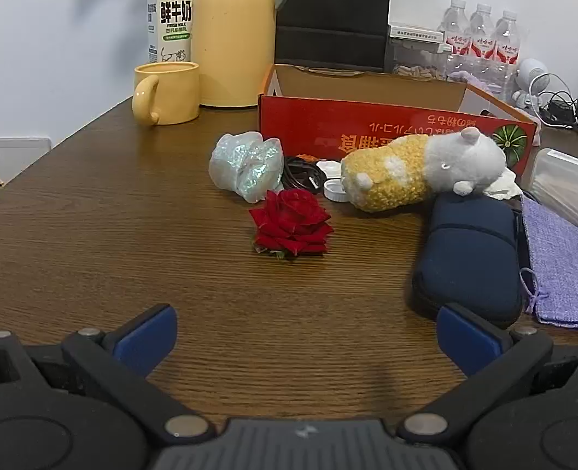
**distance camera the iridescent wrap near (247, 167)**
Roughly 13.2 inches from the viewpoint.

**How far into the scene is point (228, 2), counting from the camera?**
Maybe 21.0 inches.

**Please report the distance between the lens and point (550, 334).**
I'd say 8.7 inches.

**Range to point (270, 359)?**
Around 8.3 inches.

